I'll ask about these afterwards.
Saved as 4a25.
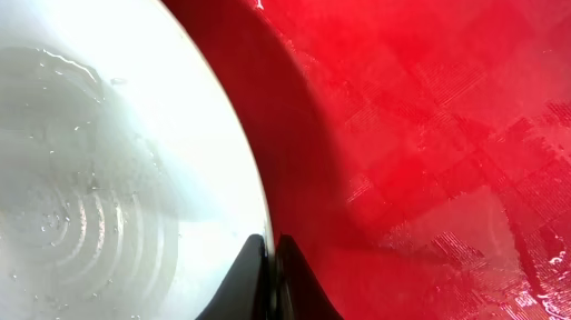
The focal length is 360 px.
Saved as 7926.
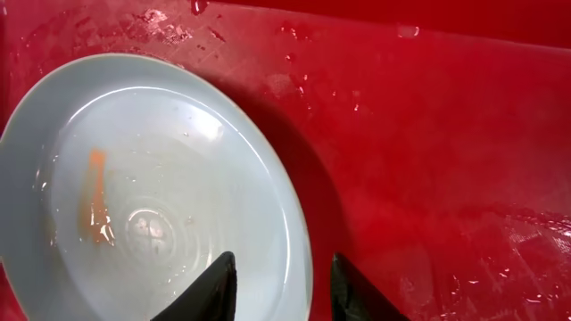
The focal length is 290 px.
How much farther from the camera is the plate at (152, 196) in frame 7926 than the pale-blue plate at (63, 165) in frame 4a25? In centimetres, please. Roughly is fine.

4

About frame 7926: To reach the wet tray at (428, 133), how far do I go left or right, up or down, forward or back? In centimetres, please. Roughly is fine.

6 to the right, 3 up, 4 forward

